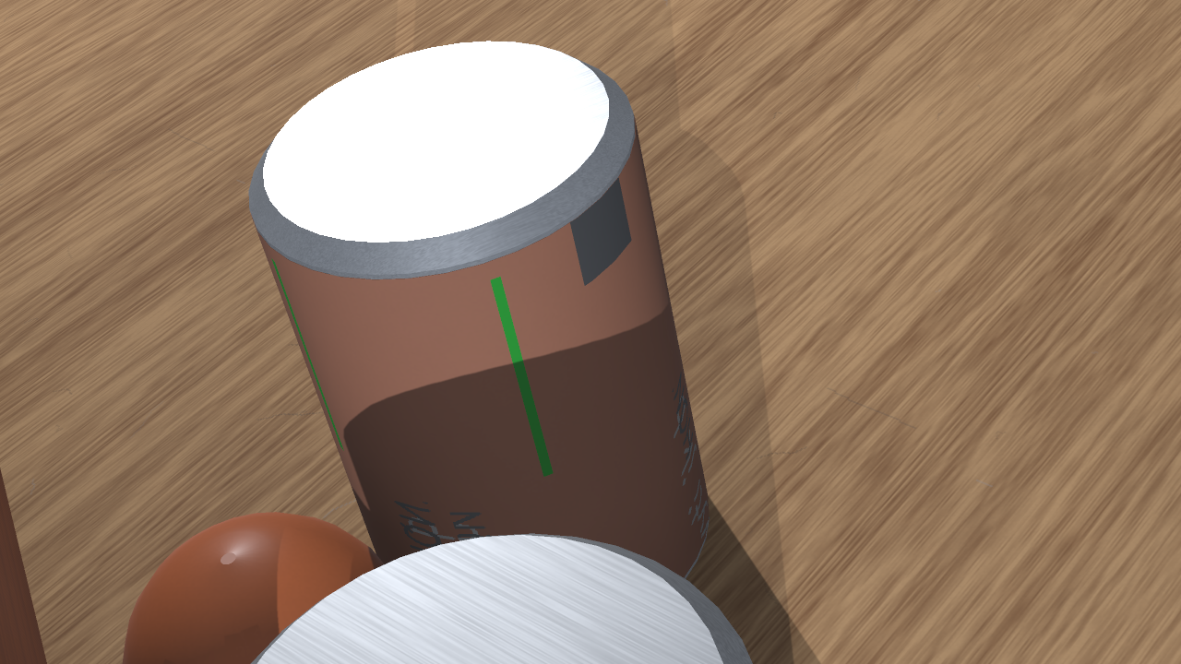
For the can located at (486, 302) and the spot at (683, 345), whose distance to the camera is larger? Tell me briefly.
The spot at (683, 345) is further.
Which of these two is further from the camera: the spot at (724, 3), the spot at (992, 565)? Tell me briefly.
The spot at (724, 3) lies farther out.
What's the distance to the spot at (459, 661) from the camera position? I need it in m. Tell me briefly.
Looks like 0.229 metres.
